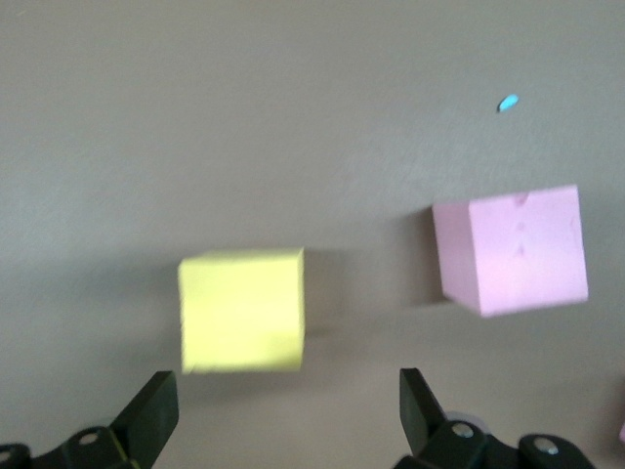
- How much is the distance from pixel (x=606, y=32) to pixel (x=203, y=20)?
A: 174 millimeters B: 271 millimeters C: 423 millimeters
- B
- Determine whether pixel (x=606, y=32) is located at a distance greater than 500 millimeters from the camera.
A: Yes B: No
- B
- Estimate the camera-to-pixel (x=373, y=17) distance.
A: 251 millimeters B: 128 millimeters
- A
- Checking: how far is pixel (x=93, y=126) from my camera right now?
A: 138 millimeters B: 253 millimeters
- B
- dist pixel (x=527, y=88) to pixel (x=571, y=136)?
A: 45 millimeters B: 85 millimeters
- A
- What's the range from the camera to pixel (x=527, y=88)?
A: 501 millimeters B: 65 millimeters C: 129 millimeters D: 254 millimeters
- D
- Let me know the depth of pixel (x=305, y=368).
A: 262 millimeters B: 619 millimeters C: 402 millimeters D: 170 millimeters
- A
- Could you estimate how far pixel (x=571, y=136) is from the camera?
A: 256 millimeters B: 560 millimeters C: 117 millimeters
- A
